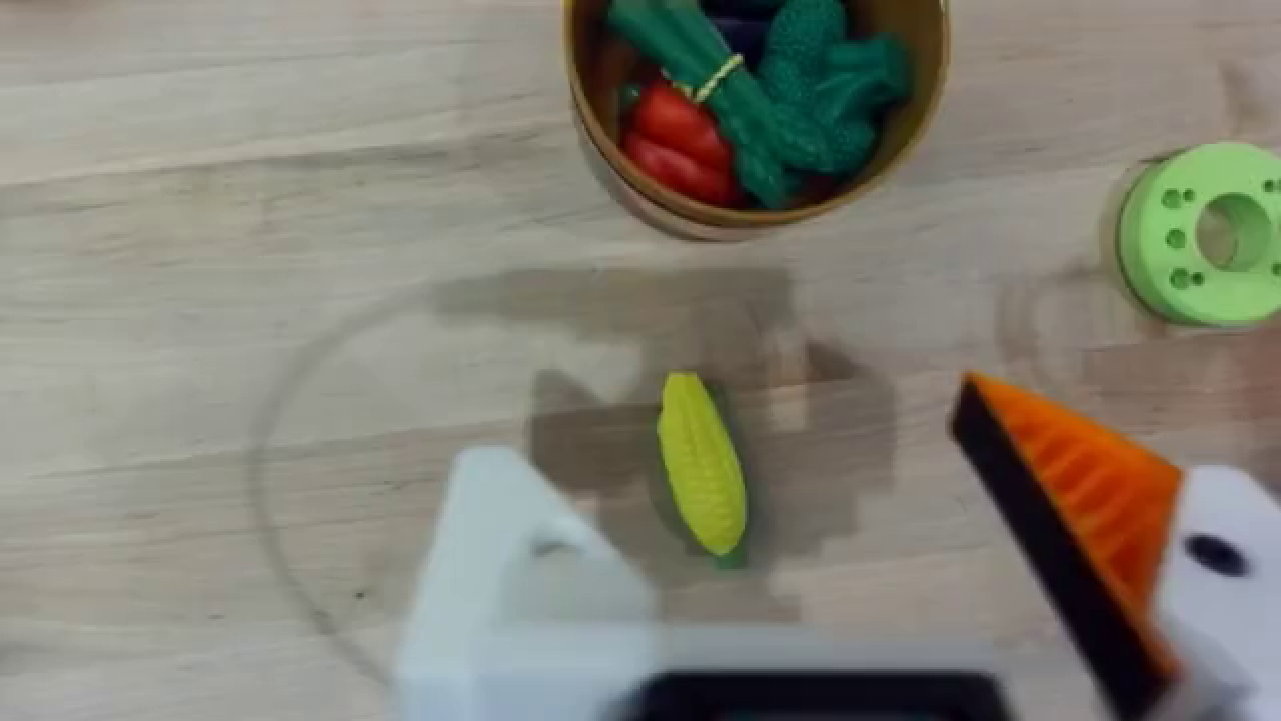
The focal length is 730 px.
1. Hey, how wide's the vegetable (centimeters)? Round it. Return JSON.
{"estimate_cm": 4}
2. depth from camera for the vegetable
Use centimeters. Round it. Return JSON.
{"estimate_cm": 33}
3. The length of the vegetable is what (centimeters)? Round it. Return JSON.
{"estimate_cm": 9}
